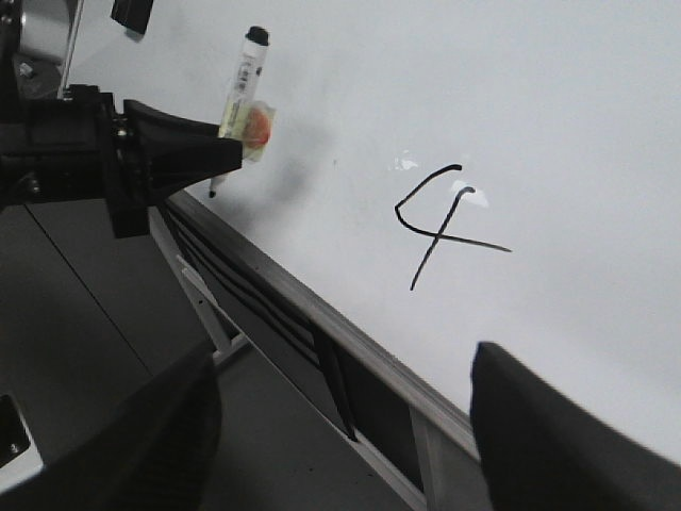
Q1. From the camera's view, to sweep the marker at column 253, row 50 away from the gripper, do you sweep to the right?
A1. no

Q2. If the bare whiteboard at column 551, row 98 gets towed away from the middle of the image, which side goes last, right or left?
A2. left

